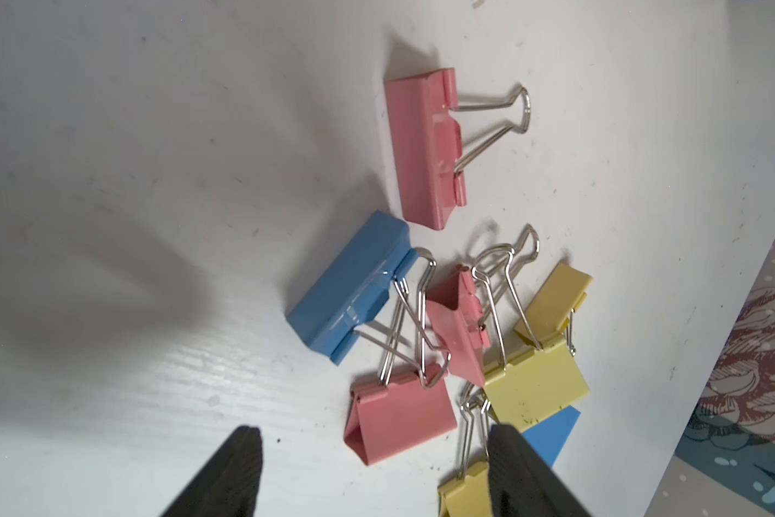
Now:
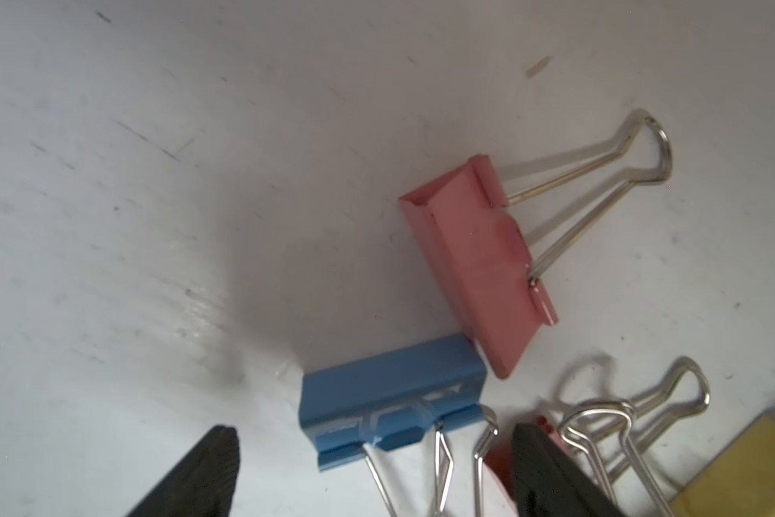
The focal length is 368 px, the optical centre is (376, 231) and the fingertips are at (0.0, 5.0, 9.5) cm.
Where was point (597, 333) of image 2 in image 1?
[491, 206]
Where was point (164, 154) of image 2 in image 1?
out of view
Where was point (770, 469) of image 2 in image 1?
[563, 291]
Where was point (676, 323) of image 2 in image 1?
[528, 200]
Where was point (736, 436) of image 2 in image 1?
[548, 276]
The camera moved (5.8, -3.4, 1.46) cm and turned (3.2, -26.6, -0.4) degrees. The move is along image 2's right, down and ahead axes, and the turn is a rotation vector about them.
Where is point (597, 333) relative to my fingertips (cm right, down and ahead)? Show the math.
In image 1: (491, 206)
Lens distortion: small
Without the rotation = (491, 206) rotated by (-3.2, 26.6, 0.4) degrees = (730, 224)
Shift in x = 730 − 597 = 133 px
Pixels from centre = 730 − 376 = 354 px
Depth = (focal length × move right − pixels from centre × move ahead) / shift = (368 × 5.8 − 354 × 1.46) / 133 = (2134.4 − 516.84) / 133 = 1617.56 / 133 = 12.2 cm
Right of the camera ≈ 7.4 cm
Down from the camera ≈ 3.2 cm
Offset = (right, down, depth) − fingertips = (7.4, 3.2, 12.2) − (0.0, 5.0, 9.5) = (7.4, -1.8, 2.7) cm
Would closing now pinch that exact spot? no
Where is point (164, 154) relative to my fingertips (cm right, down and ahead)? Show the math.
In image 1: out of view, so can't triangulate
Estimated depth ≈ 9.4 cm
Right of the camera ≈ -5.4 cm
Down from the camera ≈ -1.8 cm
Offset = (right, down, depth) − fingertips = (-5.4, -1.8, 9.4) − (0.0, 5.0, 9.5) = (-5.4, -6.8, -0.1) cm
Would closing now pinch that exact spot? no
